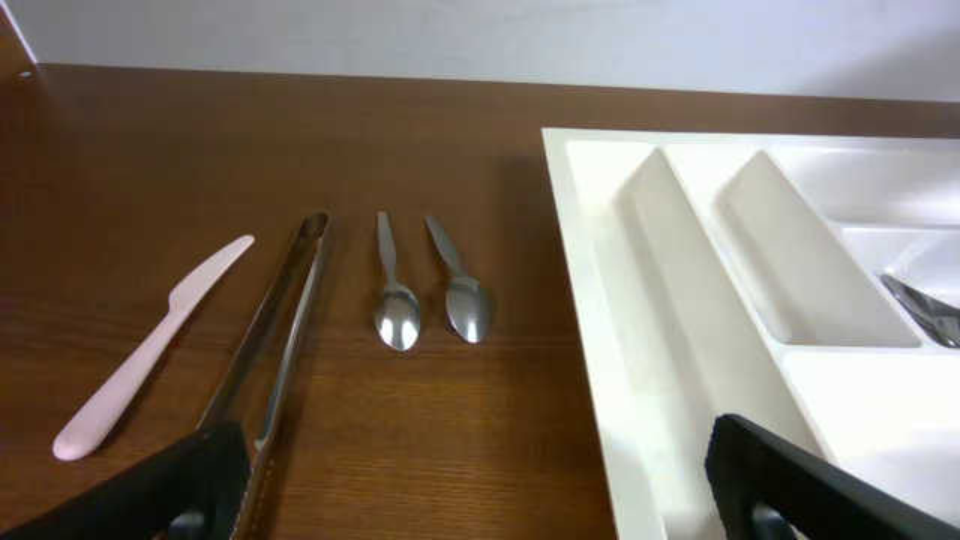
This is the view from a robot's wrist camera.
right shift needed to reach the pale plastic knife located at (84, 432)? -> No.
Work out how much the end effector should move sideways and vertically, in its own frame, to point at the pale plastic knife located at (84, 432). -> The gripper should go 19.5 cm to the left and 10.4 cm down.
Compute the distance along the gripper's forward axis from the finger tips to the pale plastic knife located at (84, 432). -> About 10.7 cm, forward only.
